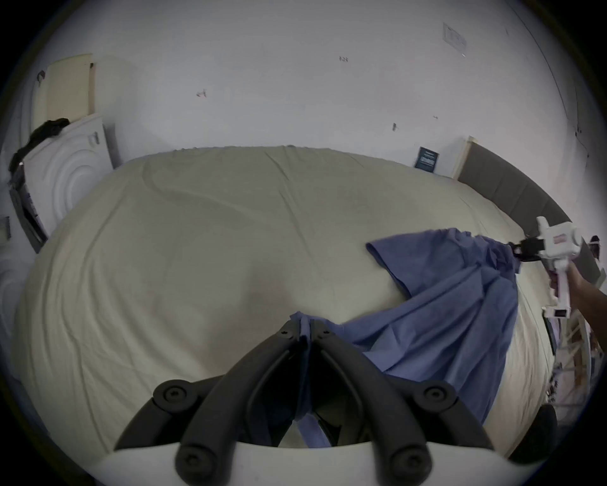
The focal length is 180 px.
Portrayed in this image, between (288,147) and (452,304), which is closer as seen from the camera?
(452,304)

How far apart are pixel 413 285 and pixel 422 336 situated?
7.9 cm

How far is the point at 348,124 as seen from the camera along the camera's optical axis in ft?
2.449

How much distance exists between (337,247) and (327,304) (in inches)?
3.84

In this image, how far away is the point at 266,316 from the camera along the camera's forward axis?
182 mm

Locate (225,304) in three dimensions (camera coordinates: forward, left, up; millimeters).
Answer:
(184, 89, -69)

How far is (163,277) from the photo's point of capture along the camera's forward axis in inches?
7.56

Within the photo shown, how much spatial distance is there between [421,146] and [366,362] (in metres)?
1.206

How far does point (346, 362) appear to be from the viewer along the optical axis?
6.1cm

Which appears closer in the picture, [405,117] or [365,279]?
[365,279]

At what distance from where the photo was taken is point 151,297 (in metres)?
0.168

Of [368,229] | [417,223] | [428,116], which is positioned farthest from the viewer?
[428,116]

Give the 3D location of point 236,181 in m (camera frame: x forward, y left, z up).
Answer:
(0.403, 0.166, 0.153)

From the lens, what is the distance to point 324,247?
269 mm

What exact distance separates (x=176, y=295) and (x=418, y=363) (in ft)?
0.969

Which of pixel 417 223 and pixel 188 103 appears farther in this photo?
pixel 188 103

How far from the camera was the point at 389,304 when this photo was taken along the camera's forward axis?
206mm

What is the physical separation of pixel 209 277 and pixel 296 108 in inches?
32.45

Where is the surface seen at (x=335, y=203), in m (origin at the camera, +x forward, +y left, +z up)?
(0.368, -0.067, 0.084)

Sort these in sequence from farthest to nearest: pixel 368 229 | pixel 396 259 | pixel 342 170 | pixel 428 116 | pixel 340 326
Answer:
pixel 428 116
pixel 342 170
pixel 368 229
pixel 396 259
pixel 340 326

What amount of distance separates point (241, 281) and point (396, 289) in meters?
0.208

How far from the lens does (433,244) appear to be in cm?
30.0

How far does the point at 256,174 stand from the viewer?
0.443 m
